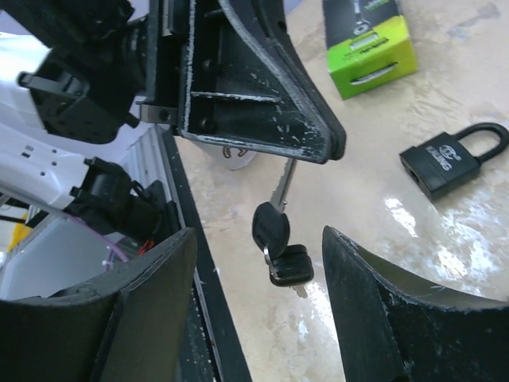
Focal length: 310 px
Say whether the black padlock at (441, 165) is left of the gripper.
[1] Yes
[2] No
2
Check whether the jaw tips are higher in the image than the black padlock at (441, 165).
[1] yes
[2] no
2
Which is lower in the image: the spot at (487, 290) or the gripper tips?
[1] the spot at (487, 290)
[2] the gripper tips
1
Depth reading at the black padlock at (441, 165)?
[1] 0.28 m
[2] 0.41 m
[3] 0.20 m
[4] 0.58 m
1
